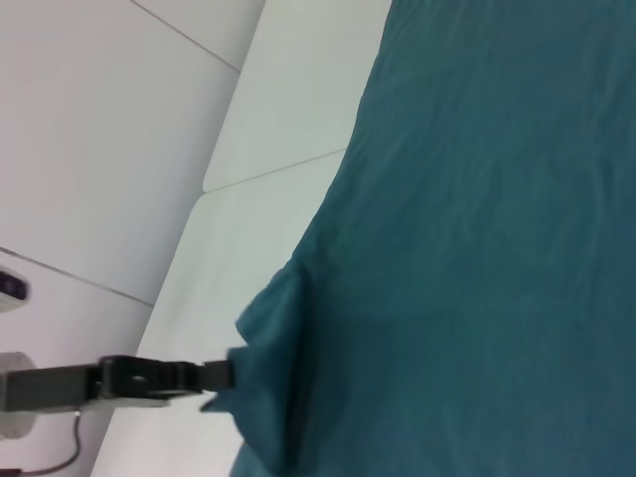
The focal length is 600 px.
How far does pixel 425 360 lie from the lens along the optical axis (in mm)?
393

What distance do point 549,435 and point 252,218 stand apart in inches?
17.65

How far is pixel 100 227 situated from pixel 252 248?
0.861ft

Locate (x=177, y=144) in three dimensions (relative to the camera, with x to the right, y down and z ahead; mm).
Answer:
(-213, -140, 877)

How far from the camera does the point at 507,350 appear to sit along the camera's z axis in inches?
13.73

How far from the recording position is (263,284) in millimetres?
610

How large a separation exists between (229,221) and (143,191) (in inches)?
6.78

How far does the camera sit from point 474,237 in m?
0.405

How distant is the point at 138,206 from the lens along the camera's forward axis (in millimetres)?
837

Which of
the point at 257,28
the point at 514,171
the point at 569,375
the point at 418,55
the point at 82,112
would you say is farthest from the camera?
the point at 257,28

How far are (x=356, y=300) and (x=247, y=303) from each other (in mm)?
183

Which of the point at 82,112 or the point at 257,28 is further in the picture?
the point at 257,28

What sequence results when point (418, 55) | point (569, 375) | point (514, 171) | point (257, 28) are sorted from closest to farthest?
point (569, 375)
point (514, 171)
point (418, 55)
point (257, 28)

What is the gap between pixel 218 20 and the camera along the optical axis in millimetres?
925

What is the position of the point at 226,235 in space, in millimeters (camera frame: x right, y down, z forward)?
(-119, -7, 734)

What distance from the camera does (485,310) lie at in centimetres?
37.3

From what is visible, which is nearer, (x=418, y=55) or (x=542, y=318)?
(x=542, y=318)

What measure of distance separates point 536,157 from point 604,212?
7.0 centimetres

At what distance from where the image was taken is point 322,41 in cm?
74.2

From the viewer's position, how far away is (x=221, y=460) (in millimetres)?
541

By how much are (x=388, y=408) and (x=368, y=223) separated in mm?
162

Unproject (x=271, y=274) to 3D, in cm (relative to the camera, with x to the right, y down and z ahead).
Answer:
(-5.2, 3.5, 60.6)

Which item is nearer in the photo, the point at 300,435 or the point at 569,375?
the point at 569,375
